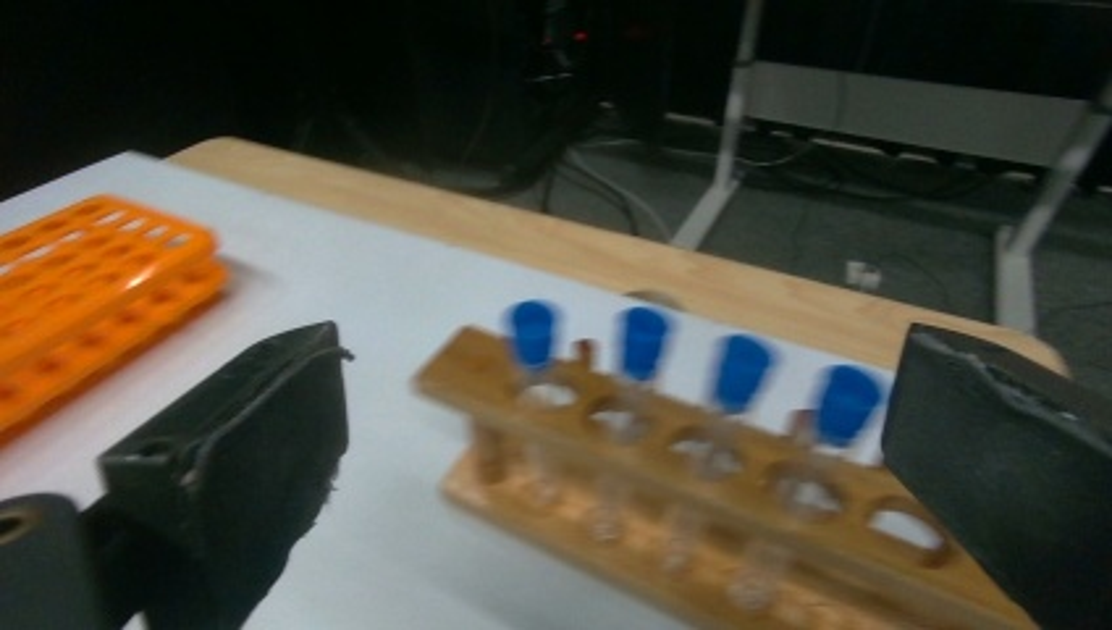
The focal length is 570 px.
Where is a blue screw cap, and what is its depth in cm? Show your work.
Pixel: (643, 321)
Opposite edges: (645, 308), (645, 379)
Size in pixels = 379 - 308 = 71 px
Physical size: about 2.2 cm
Distance from the camera = focal length * physical size / size in pixels = 570 * 2.2 / 71 = 17.7 cm
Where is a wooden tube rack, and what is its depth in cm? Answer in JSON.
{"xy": [866, 581], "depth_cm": 15.9}
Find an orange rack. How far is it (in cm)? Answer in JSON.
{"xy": [108, 269], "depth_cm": 33.3}
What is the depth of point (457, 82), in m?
1.483
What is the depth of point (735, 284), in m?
0.420
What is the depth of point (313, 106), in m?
1.504
